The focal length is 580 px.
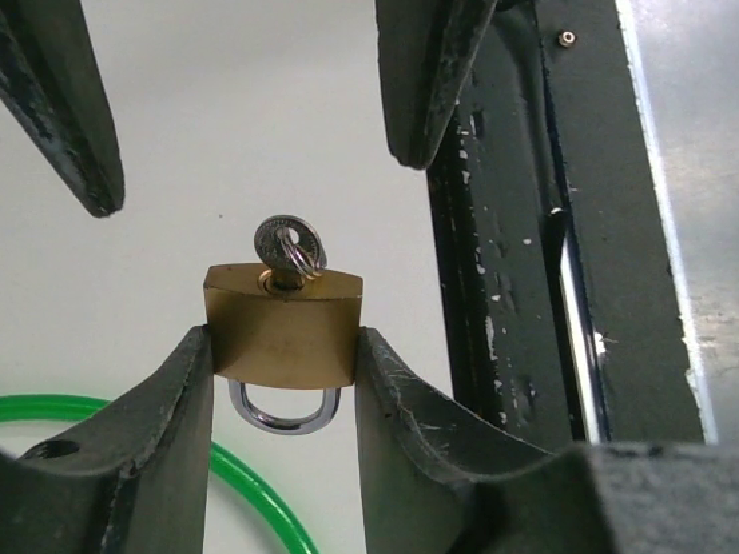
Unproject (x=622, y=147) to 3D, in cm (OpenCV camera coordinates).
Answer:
(14.9, -7.8, 36.2)

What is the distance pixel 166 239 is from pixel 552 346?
0.218 m

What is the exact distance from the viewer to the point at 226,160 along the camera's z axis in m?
0.300

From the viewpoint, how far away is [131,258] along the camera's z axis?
10.95 inches

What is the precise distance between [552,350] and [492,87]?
0.510 ft

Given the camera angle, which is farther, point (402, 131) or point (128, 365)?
point (128, 365)

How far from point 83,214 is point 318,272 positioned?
7.81 inches

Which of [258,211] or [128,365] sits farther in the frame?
[258,211]

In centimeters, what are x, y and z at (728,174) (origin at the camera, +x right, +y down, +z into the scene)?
(22.0, -6.4, 38.1)

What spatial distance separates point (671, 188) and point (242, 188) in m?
0.257

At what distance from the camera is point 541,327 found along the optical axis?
33.3 centimetres

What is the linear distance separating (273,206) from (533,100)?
169mm

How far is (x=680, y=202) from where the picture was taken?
14.49 inches

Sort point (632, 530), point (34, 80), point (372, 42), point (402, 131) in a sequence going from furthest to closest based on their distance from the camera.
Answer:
1. point (372, 42)
2. point (402, 131)
3. point (34, 80)
4. point (632, 530)

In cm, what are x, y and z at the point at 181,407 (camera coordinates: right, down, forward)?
(-3.1, 2.1, 9.0)

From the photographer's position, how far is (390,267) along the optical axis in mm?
317

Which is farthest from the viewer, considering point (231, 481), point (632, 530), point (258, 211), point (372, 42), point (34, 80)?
point (372, 42)

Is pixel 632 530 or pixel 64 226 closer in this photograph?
pixel 632 530

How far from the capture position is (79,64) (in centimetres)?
8.0

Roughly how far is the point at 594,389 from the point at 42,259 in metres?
0.301

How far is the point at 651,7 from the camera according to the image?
1.269ft

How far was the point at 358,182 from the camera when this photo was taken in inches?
12.56

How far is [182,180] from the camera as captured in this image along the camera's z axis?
11.47 inches
